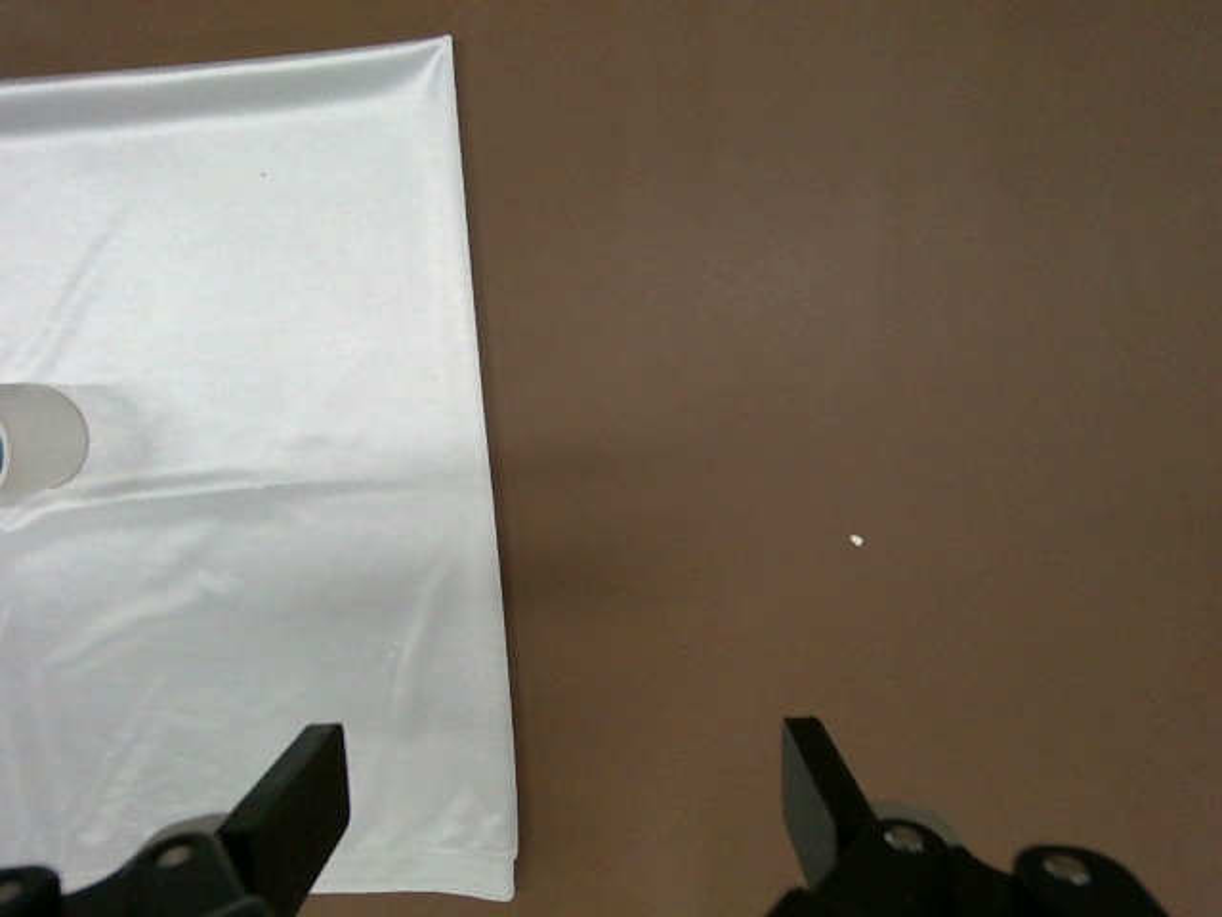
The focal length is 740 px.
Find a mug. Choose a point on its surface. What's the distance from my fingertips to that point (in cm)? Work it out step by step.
Where the fingertips would meet: pixel (567, 730), depth ≈ 16.4 cm
Mug: pixel (37, 438), depth ≈ 57.4 cm
Forward = object depth - fingertip depth = 57.4 - 16.4 = 41.0 cm
Right of the fingertips ≈ -44.3 cm
Down from the fingertips ≈ -7.8 cm
Straight-line distance = sqrt(forward^2 + right^2 + down^2) = sqrt(41.0^2 + (-44.3)^2 + (-7.8)^2) = 60.9 cm
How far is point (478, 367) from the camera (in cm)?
58.9
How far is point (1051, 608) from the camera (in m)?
0.60
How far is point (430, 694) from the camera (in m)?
0.63
